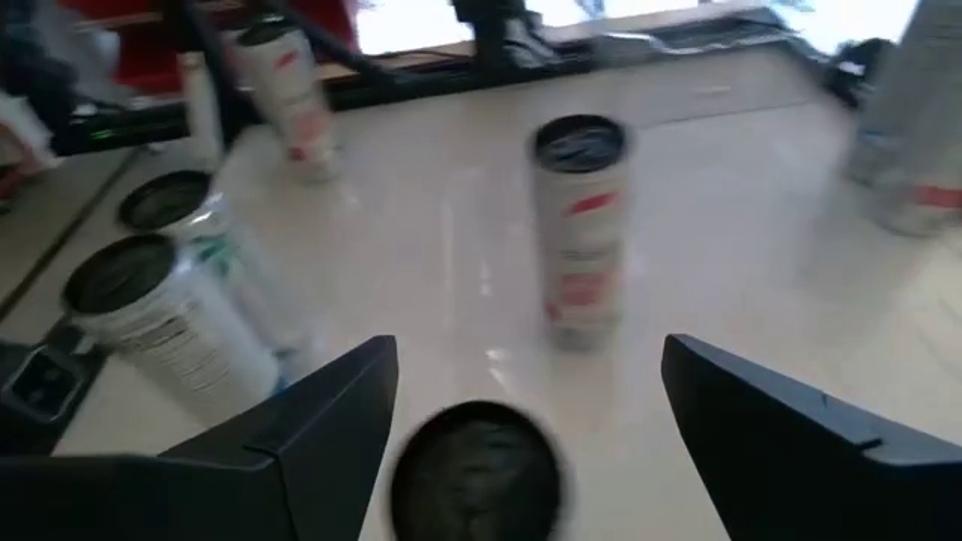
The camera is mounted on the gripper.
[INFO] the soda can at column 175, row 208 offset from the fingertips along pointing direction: 0.170 m
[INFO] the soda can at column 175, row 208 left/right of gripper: left
